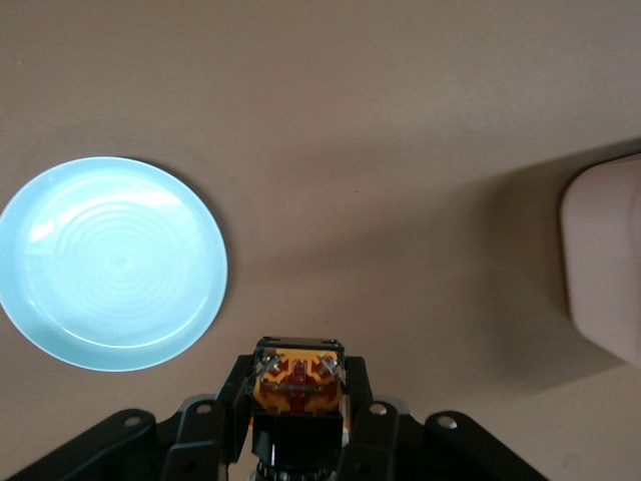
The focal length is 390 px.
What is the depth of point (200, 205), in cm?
33.3
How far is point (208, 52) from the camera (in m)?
0.328
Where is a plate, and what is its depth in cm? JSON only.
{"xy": [114, 256], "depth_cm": 33.5}
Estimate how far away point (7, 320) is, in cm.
33.4
